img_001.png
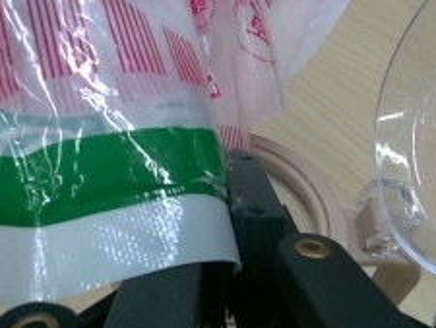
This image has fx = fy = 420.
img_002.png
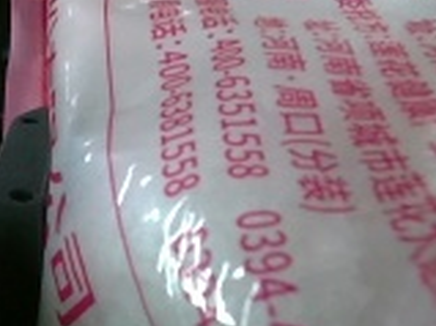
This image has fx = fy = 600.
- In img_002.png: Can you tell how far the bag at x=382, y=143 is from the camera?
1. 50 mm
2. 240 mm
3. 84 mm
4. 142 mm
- 3. 84 mm
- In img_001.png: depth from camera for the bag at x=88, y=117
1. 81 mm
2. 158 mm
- 1. 81 mm
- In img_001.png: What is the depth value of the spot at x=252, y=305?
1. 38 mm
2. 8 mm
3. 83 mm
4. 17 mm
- 3. 83 mm
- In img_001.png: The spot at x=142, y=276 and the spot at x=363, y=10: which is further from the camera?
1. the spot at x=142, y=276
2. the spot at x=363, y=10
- 2. the spot at x=363, y=10
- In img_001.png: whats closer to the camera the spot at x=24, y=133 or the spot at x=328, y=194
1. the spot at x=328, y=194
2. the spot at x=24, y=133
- 2. the spot at x=24, y=133
